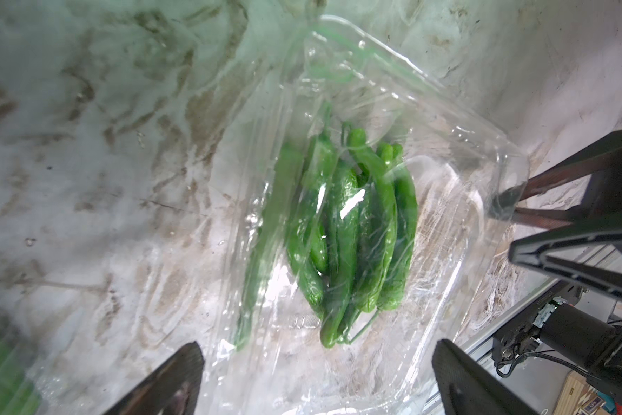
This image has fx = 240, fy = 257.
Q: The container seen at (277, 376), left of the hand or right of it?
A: Left.
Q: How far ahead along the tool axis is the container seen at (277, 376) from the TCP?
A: 2.0 inches.
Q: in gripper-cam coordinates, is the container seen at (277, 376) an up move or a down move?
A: Down.
